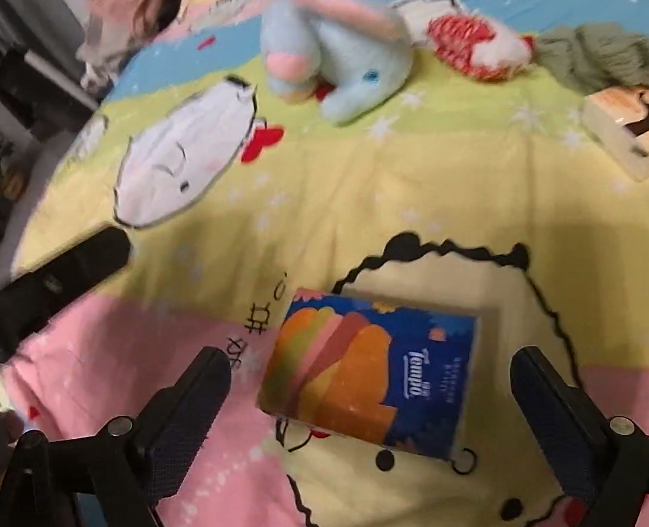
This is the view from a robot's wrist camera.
What's the camera depth reading for the point at <326, 32>? (in mm)
178
The point at <164, 507> to the small tree-print pack @ <643, 123>, how far? (in mm)
311
Where along the depth axis is the point at <444, 516>, counting from the camera? (in mm)
107
What depth does the camera see the small tree-print pack @ <643, 123> at? (in mm)
120
Is the point at <582, 302> farther from the camera than the point at <485, 87>?
No
depth of the point at <164, 507>
(in mm)
144
Judging from the image, how far is the point at <485, 87> from the point at <582, 302>? (in mm)
147
